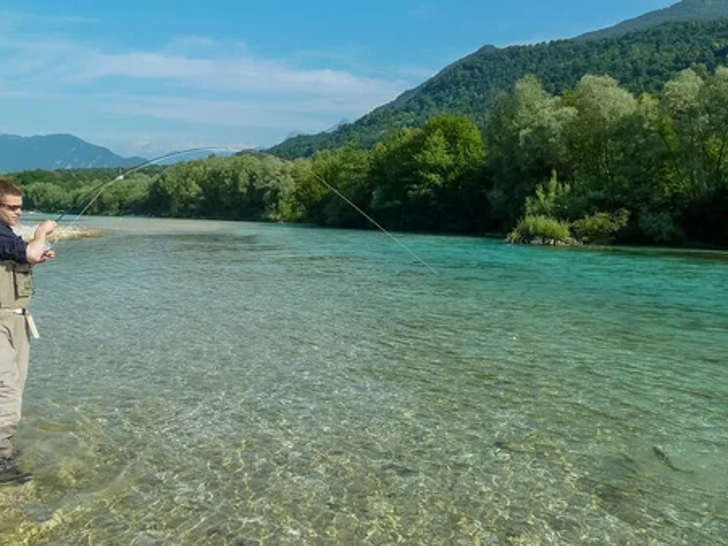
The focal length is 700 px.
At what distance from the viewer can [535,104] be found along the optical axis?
204ft

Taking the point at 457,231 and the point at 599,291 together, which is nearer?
the point at 599,291

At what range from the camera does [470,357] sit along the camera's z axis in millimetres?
11713

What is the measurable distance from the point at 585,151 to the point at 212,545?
5911 centimetres

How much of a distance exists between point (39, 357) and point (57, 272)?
51.6ft

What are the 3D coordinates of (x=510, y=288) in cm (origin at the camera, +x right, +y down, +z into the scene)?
(470, 49, 2228)

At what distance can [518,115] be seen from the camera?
62.7 meters

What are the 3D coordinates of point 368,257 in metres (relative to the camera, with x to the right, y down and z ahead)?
(0.26, -0.79, 36.19)

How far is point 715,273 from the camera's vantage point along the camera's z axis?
27.7 meters

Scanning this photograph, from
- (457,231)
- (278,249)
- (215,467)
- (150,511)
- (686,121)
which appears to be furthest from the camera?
(457,231)

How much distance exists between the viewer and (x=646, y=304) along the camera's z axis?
61.5 ft

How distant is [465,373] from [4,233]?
685 centimetres

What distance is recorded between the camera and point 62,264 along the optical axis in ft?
96.5

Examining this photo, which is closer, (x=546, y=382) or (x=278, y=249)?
(x=546, y=382)

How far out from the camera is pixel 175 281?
77.5ft

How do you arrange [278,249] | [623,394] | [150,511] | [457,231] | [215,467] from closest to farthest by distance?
[150,511] → [215,467] → [623,394] → [278,249] → [457,231]

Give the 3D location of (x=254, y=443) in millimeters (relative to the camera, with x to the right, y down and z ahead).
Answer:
(-1142, 1775, 7314)

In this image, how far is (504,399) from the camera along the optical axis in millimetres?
9110

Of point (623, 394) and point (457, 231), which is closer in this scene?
point (623, 394)

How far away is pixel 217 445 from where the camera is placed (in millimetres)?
7223

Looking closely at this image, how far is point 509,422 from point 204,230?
222 ft

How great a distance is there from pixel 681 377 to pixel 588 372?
134cm

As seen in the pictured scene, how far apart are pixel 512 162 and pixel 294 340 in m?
53.4
